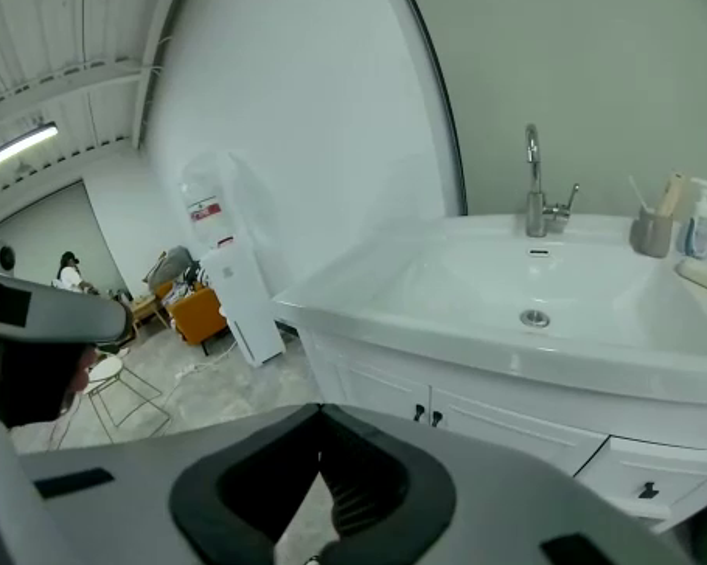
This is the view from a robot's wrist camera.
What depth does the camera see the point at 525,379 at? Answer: Roughly 25.4 centimeters from the viewpoint.
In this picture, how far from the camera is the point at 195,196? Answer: Maybe 114.3 centimeters.
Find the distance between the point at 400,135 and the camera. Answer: About 65.7 centimeters.
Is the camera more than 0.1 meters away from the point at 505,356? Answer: Yes
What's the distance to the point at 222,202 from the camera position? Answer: 126.8 centimeters from the camera.
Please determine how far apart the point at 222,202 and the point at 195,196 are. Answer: ~17.3 centimeters
